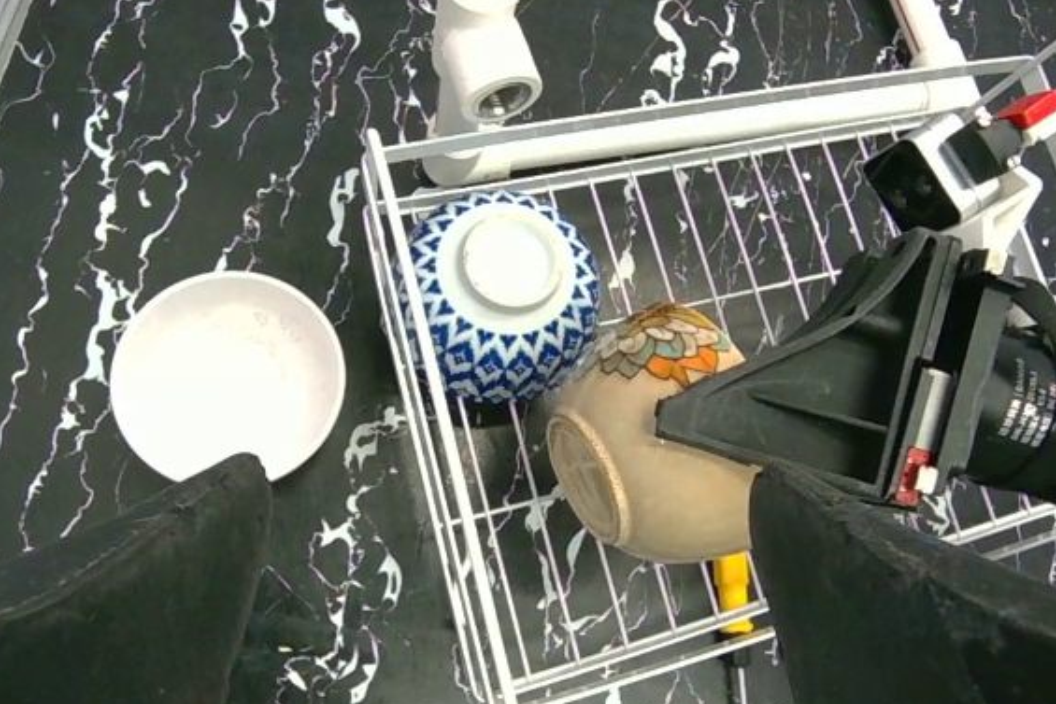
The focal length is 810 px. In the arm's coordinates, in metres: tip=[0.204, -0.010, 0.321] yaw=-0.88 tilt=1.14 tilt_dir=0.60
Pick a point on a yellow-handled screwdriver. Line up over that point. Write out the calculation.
Yellow-handled screwdriver: pixel (735, 598)
Spot straight below the gripper: (402, 548)
Error right in the picture ≈ 0.188 m
Error up in the picture ≈ -0.027 m
Picture right, in the arm's axes = (cos(yaw), sin(yaw)) = (cos(-0.88), sin(-0.88)) = (0.637, -0.771)
Picture up, in the arm's axes = (-sin(yaw), cos(yaw)) = (0.771, 0.637)
Move = error right * picture right + error up * picture up = 0.188 * (0.637, -0.771) + (-0.027) * (0.771, 0.637) = (0.099, -0.162) m
Target = tip + move = (0.204, -0.010) + (0.099, -0.162) = (0.303, -0.172) m
Length of the move = sqrt(0.099^2 + (-0.162)^2) = 0.190 m
Lined up already (within 0.02 m)? 0.190 >= 0.02, so no
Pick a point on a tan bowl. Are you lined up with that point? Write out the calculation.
Tan bowl: pixel (658, 495)
Spot straight below the gripper: (402, 548)
Error right in the picture ≈ 0.086 m
Error up in the picture ≈ 0.013 m
Picture right, in the arm's axes = (cos(yaw), sin(yaw)) = (cos(-0.88), sin(-0.88)) = (0.637, -0.771)
Picture up, in the arm's axes = (-sin(yaw), cos(yaw)) = (0.771, 0.637)
Move = error right * picture right + error up * picture up = 0.086 * (0.637, -0.771) + 0.013 * (0.771, 0.637) = (0.065, -0.058) m
Target = tip + move = (0.204, -0.010) + (0.065, -0.058) = (0.269, -0.068) m
Length of the move = sqrt(0.065^2 + (-0.058)^2) = 0.087 m
Lined up (within 0.02 m)? 0.087 >= 0.02, so no
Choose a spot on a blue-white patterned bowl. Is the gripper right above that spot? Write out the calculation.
Blue-white patterned bowl: pixel (503, 262)
Spot straight below the gripper: (402, 548)
Error right in the picture ≈ 0.037 m
Error up in the picture ≈ 0.129 m
Picture right, in the arm's axes = (cos(yaw), sin(yaw)) = (cos(-0.88), sin(-0.88)) = (0.637, -0.771)
Picture up, in the arm's axes = (-sin(yaw), cos(yaw)) = (0.771, 0.637)
Move = error right * picture right + error up * picture up = 0.037 * (0.637, -0.771) + 0.129 * (0.771, 0.637) = (0.123, 0.054) m
Target = tip + move = (0.204, -0.010) + (0.123, 0.054) = (0.327, 0.044) m
Length of the move = sqrt(0.123^2 + 0.054^2) = 0.134 m
Lined up (within 0.02 m)? 0.134 >= 0.02, so no
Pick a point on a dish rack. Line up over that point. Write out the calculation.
Dish rack: pixel (724, 228)
Spot straight below the gripper: (402, 548)
Error right in the picture ≈ 0.201 m
Error up in the picture ≈ 0.207 m
Picture right, in the arm's axes = (cos(yaw), sin(yaw)) = (cos(-0.88), sin(-0.88)) = (0.637, -0.771)
Picture up, in the arm's axes = (-sin(yaw), cos(yaw)) = (0.771, 0.637)
Move = error right * picture right + error up * picture up = 0.201 * (0.637, -0.771) + 0.207 * (0.771, 0.637) = (0.288, -0.023) m
Target = tip + move = (0.204, -0.010) + (0.288, -0.023) = (0.492, -0.033) m
Length of the move = sqrt(0.288^2 + (-0.023)^2) = 0.289 m
Lined up already (within 0.02 m)? 0.289 >= 0.02, so no
